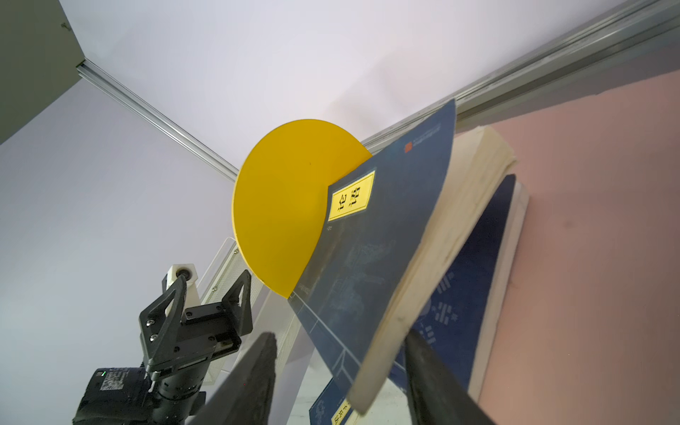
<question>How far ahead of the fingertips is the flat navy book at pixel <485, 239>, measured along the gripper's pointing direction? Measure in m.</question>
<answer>0.057 m</answer>
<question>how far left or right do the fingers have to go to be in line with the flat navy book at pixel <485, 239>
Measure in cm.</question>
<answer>9.2 cm to the right</answer>
